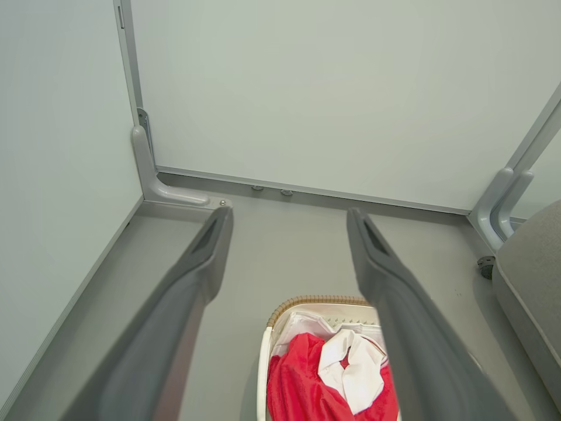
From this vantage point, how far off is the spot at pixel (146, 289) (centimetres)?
The camera is 62.3 centimetres from the spot at pixel (146, 289).
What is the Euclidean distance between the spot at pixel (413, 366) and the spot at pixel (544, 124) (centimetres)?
Just about 97.3 centimetres.
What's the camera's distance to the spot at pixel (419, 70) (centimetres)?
Around 66.1 centimetres.
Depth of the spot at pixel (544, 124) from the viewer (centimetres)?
It's 71.8 centimetres away.
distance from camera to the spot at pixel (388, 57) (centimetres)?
The spot at pixel (388, 57) sits about 64.8 centimetres away.
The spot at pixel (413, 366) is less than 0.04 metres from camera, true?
no
